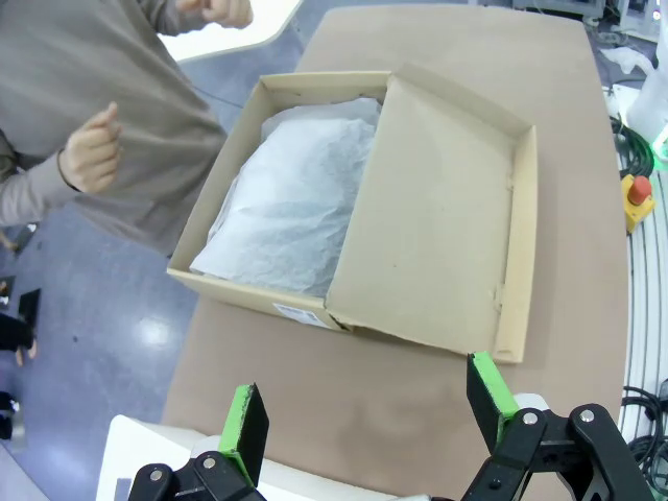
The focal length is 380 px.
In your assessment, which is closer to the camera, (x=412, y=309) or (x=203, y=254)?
(x=412, y=309)

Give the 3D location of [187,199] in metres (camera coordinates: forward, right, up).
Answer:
(0.687, -0.283, 0.108)

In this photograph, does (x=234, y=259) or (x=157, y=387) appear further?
(x=157, y=387)

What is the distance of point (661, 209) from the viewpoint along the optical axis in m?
0.524

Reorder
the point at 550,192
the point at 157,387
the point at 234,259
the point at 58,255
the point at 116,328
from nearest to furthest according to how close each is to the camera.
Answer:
the point at 234,259
the point at 550,192
the point at 157,387
the point at 116,328
the point at 58,255

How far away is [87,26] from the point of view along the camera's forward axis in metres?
0.390

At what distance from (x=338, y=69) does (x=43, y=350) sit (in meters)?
2.521

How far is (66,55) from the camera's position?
381 millimetres

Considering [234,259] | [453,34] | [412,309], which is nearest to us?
[412,309]

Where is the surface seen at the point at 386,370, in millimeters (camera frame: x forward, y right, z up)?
(441, 63, -137)

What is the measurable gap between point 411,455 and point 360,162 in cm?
37.1

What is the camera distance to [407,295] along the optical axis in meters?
0.391

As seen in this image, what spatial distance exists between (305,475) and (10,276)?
3378 millimetres

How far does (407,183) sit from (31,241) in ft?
10.759

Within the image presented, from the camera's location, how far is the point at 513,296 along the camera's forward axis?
41.9 centimetres

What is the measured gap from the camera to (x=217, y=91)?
6.899 ft

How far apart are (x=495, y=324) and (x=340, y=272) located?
8.20 inches

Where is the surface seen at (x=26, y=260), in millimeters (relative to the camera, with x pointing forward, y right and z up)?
(2368, -2510, -34)

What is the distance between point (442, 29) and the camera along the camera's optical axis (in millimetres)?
661

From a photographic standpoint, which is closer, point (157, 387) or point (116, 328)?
point (157, 387)

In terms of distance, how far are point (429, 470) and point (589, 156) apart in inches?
19.61

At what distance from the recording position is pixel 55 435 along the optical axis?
1.676 meters

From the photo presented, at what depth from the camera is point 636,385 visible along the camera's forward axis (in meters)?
0.442
